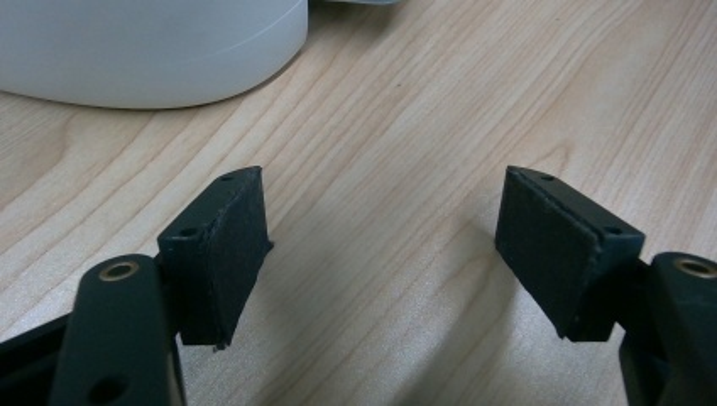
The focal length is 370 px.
The bin at (x=151, y=51) lies at roughly 4.0 inches from the camera.
The camera sees the surface at (x=487, y=259) at a depth of 4.1 inches.
Relative to the surface at (x=129, y=208), the surface at (x=487, y=34) is further back by 1.3 inches.
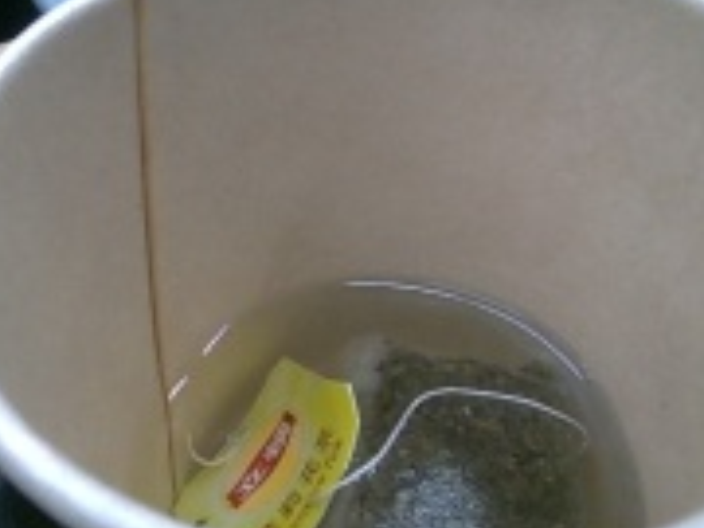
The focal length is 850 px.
The surface at (x=381, y=146) lies at roughly 4.5 inches from the camera.
The camera sees the cup at (x=420, y=244) at a depth of 5.1 inches.
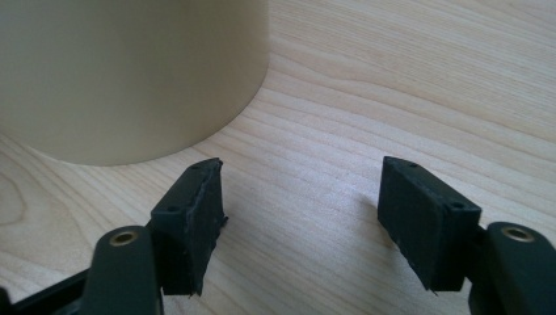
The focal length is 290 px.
The canister wall at (x=123, y=72) lies at roughly 3.2 inches from the camera.
The camera sees the surface at (x=323, y=125) at a depth of 5.1 inches.
